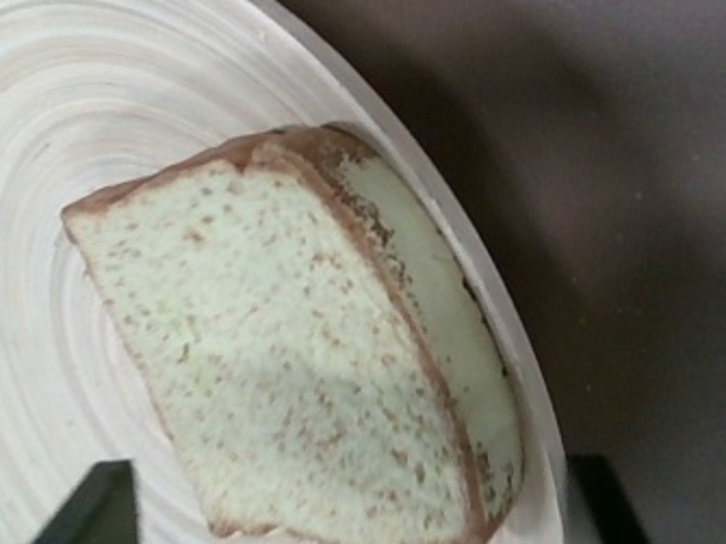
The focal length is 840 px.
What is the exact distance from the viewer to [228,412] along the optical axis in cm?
21.9

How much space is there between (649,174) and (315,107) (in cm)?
7.7

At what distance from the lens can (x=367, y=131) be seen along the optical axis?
18.3 centimetres

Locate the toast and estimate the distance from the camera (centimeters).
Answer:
(291, 356), 19.7 centimeters

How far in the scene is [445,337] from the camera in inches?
6.83

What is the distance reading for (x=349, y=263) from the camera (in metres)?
0.174

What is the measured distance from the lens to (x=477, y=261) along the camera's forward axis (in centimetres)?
17.9

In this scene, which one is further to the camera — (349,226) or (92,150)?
(92,150)

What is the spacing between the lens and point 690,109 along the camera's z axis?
0.174 meters

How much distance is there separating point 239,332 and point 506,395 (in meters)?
0.065

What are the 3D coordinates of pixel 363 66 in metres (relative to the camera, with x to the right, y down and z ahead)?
(0.000, -0.055, 0.219)

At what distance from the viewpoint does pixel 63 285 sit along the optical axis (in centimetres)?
30.4

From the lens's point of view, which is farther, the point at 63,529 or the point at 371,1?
the point at 371,1

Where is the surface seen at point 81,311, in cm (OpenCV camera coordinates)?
(-9.9, 1.3, 30.4)

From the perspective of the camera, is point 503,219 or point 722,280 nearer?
point 722,280

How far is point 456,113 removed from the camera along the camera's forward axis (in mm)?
208

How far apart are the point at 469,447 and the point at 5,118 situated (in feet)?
0.621

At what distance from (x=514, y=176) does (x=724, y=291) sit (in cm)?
5.5
